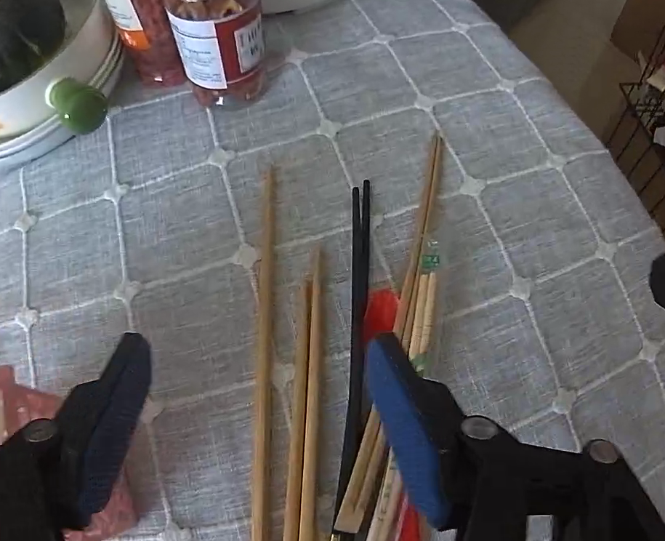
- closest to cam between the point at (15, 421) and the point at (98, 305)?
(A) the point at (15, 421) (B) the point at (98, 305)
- (A)
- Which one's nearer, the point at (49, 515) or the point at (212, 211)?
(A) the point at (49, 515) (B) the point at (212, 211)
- (A)
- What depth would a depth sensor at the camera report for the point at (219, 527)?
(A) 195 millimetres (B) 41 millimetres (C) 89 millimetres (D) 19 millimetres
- (A)
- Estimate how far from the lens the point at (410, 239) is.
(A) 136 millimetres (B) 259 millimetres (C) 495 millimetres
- (B)
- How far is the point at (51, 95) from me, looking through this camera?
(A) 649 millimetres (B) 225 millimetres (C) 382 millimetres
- (B)
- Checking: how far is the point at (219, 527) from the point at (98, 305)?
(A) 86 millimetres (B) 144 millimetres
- (B)
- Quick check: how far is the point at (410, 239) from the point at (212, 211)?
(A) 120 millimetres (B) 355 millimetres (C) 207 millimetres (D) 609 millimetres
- (A)
